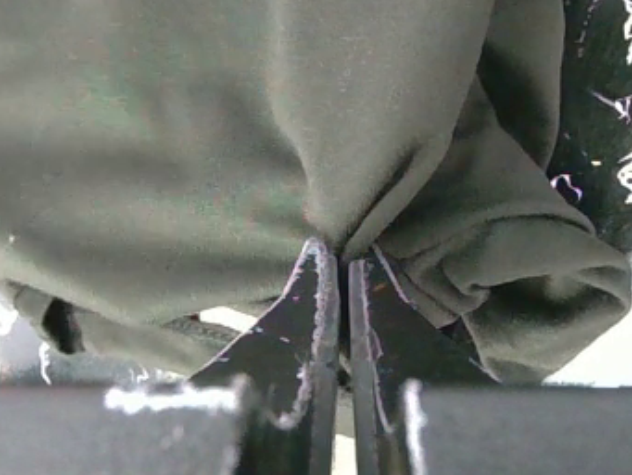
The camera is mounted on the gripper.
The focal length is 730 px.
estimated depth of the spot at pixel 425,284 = 15.4 cm
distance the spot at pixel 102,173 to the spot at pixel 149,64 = 2.7 cm
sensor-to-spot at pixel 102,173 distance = 16.9 cm
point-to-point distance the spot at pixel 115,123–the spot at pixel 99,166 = 1.1 cm
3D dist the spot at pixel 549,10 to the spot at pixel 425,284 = 7.3 cm
